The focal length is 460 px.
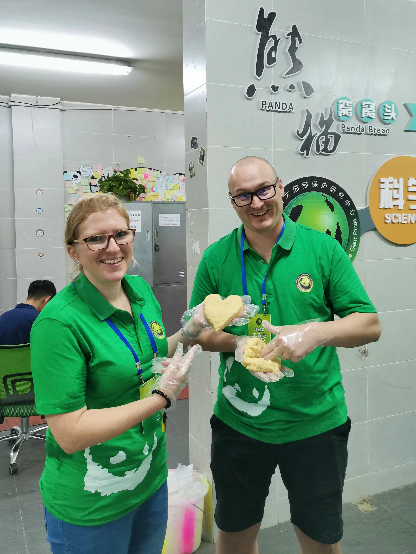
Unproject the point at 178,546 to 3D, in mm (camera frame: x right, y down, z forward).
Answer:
(-142, 1324, 2274)

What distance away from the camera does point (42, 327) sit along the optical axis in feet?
3.83

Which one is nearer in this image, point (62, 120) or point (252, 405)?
point (252, 405)

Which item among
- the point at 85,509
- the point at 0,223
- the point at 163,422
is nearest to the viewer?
the point at 85,509

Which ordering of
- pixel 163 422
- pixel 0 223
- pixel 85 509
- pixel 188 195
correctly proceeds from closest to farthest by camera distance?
pixel 85 509 < pixel 163 422 < pixel 188 195 < pixel 0 223

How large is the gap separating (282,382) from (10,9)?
2.92 m

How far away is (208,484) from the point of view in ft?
7.87

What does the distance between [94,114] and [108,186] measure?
3.14 ft

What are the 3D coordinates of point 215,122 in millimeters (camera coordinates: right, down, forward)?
(37, -750, 2229)

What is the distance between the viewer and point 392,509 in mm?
2629

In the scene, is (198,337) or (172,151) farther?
(172,151)

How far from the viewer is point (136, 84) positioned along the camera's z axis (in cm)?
446

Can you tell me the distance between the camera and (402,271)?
2.78 m

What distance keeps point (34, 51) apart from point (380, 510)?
159 inches

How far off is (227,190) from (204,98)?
1.49 feet

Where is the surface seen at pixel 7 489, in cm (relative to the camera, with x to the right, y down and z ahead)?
(-127, 135, 293)

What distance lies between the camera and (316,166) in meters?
2.49

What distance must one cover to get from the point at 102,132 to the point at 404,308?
3934mm

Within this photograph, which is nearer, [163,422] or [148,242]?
[163,422]

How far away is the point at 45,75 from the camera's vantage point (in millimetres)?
4191

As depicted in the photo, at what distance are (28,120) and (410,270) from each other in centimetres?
420

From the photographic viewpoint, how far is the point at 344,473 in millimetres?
1597

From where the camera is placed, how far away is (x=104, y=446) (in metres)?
1.23
